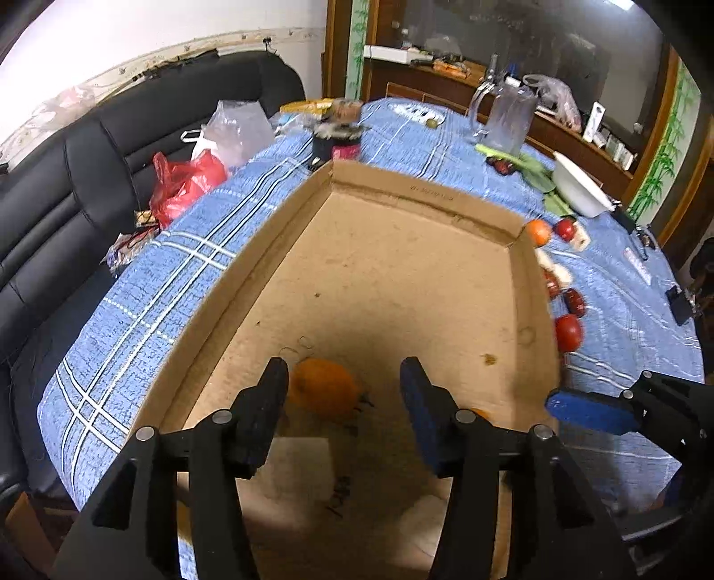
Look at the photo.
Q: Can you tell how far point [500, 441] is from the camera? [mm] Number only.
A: 66
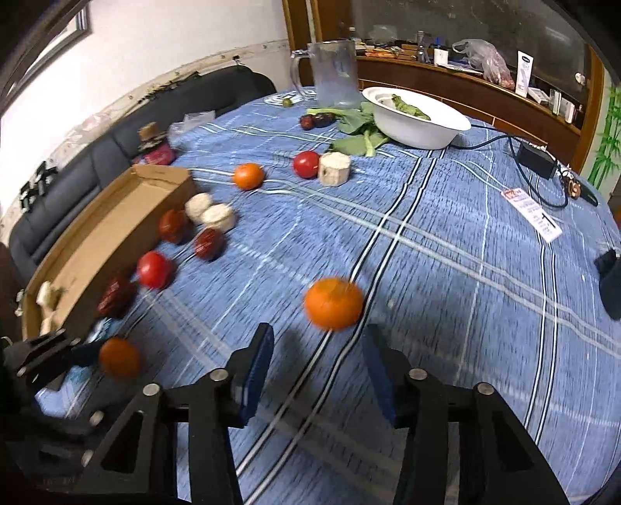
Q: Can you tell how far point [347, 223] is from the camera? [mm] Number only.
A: 193
